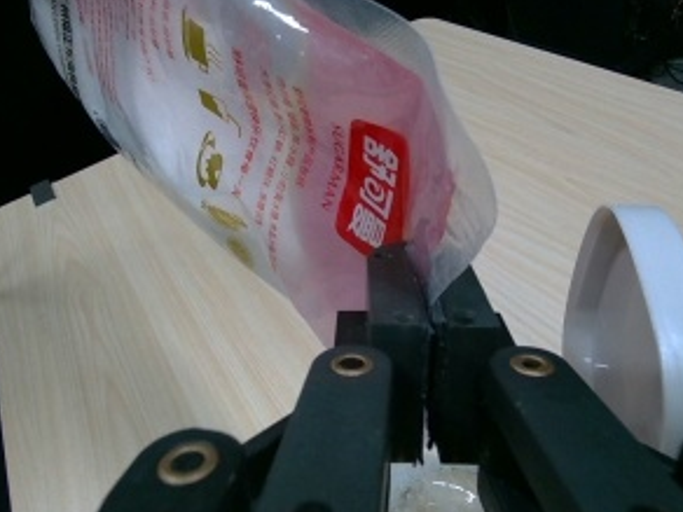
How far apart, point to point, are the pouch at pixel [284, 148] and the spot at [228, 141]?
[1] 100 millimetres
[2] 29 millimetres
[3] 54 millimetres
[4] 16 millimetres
2
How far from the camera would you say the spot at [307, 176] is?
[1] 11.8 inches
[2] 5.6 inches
2
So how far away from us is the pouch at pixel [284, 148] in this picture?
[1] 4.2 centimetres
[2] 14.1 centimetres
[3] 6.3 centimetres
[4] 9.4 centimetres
2
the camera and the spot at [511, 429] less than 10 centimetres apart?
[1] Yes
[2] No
1
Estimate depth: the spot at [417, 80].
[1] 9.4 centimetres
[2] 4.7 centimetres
1
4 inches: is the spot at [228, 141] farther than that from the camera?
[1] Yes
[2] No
1
